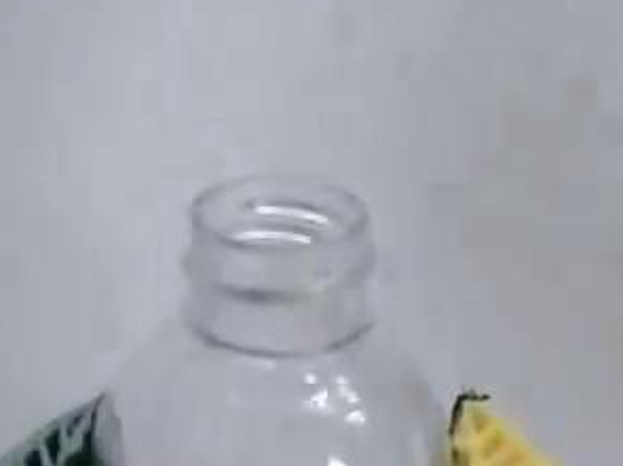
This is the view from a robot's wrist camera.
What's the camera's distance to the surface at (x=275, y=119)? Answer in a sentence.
From the lens, the surface at (x=275, y=119) is about 10.6 inches away.
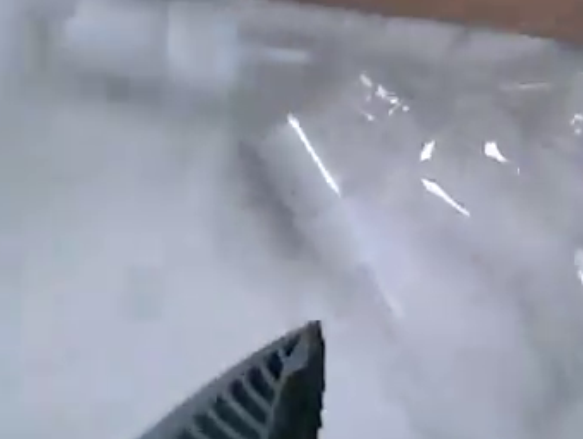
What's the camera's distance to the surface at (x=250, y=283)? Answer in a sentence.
From the lens, the surface at (x=250, y=283) is about 8.4 inches away.
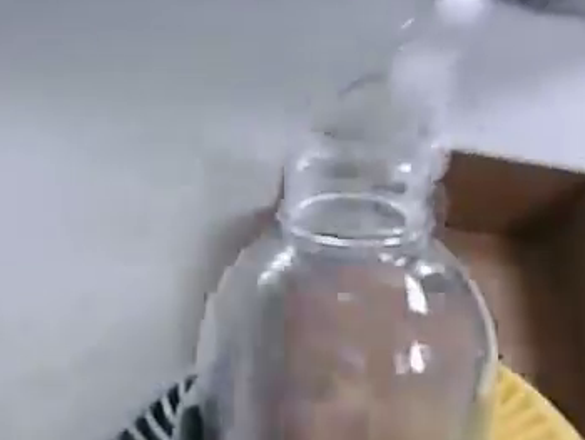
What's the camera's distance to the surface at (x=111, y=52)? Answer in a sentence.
From the lens, the surface at (x=111, y=52) is about 16.6 inches away.
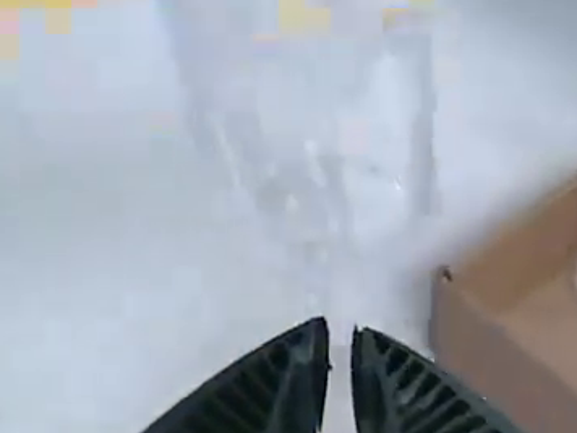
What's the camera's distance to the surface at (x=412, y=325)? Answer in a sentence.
From the lens, the surface at (x=412, y=325) is about 11.4 inches away.
